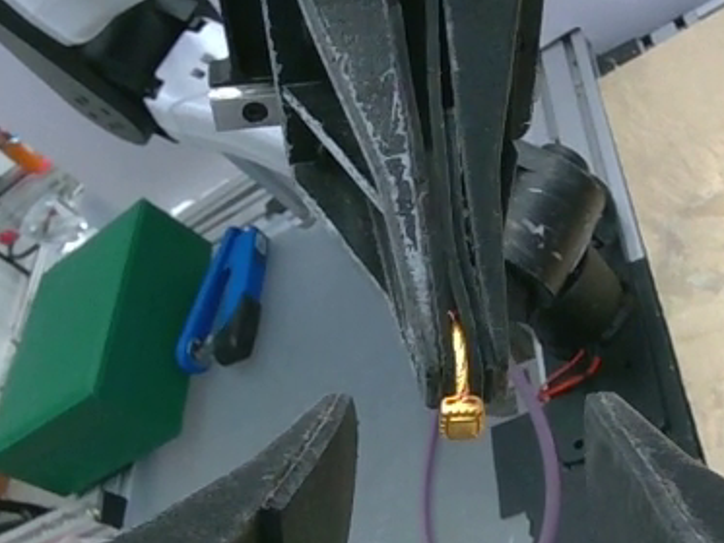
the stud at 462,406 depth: 14 cm
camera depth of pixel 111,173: 100 cm
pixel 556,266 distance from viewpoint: 43 cm
